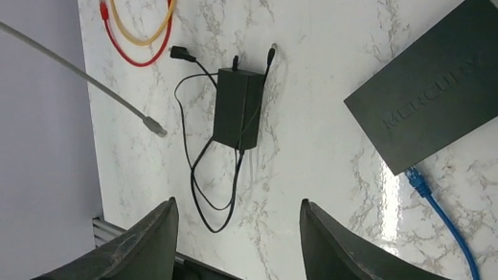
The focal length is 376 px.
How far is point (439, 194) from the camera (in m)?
0.391
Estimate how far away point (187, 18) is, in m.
0.594
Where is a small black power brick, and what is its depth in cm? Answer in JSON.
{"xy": [239, 108], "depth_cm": 50.9}
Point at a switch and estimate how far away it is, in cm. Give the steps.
Pixel: (450, 80)
Edges: (409, 45), (477, 128)
Size in the image = √((477 − 409)² + (128 − 45)²) = 107 px
Real size ≈ 10.0 cm
Distance from the camera = focal length × real size / size in the image = 376 × 10.0 / 107 = 35.1 cm
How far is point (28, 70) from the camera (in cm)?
81.0
